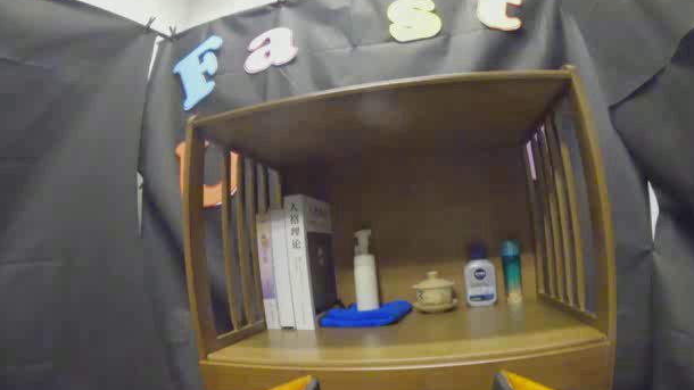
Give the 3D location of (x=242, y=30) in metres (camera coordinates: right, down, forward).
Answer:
(-0.417, -0.719, 1.214)

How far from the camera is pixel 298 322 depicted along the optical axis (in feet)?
2.05

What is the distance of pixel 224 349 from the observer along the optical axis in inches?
19.55

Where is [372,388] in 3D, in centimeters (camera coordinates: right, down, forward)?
(2.2, 25.4, 36.7)

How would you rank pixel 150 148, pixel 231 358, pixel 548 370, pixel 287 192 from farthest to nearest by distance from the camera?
pixel 150 148, pixel 287 192, pixel 231 358, pixel 548 370

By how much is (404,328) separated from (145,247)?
3.624 feet

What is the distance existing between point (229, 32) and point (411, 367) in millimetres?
1395

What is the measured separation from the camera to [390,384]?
36.3 centimetres

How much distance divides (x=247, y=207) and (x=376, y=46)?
701 millimetres

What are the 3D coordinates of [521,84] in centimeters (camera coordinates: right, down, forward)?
(23.7, -18.7, 45.6)

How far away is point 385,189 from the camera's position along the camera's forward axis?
802 mm

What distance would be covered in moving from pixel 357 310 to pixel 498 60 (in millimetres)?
850

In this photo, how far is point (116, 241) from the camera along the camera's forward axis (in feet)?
3.62

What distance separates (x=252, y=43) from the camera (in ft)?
3.88

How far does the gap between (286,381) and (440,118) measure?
1.675 feet

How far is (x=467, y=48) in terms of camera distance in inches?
37.44

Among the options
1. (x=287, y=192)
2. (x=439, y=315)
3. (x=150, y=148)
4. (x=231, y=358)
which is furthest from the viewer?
(x=150, y=148)

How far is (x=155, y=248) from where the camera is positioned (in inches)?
47.96

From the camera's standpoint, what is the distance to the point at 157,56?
1.27 metres

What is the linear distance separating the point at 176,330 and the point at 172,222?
17.74 inches

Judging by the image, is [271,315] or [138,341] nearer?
[271,315]

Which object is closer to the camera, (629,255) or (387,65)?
(629,255)
